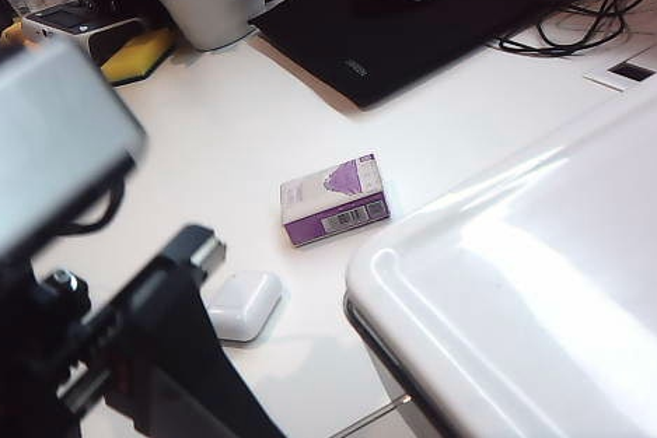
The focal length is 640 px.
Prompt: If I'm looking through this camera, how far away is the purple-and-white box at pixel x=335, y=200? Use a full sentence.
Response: Relative to the camera, the purple-and-white box at pixel x=335, y=200 sits at a depth of 0.446 meters.

